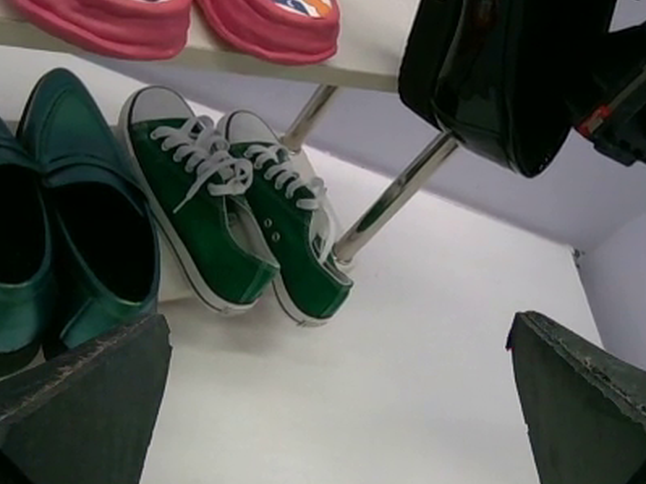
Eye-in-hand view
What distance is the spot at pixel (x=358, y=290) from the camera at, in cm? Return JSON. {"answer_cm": 79.3}
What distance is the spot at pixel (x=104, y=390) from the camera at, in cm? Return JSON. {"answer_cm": 11.5}
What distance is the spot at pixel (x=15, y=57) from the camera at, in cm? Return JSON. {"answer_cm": 65.7}
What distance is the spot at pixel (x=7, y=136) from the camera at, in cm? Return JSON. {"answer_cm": 51.5}
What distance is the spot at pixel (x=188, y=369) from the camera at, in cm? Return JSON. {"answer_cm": 61.3}
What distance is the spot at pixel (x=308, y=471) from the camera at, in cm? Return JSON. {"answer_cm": 61.6}
